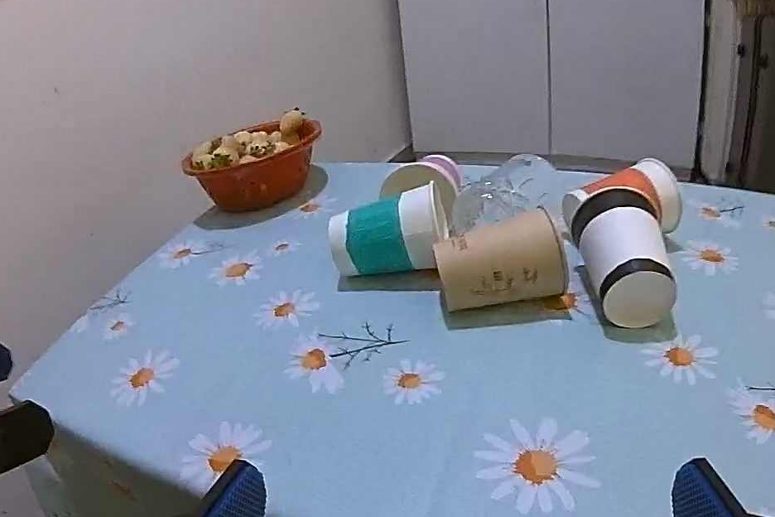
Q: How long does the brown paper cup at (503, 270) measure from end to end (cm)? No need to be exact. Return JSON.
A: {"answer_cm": 9}
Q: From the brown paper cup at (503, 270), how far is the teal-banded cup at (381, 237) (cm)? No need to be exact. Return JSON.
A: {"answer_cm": 11}
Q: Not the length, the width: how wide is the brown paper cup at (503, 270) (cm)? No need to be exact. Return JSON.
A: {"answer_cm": 6}
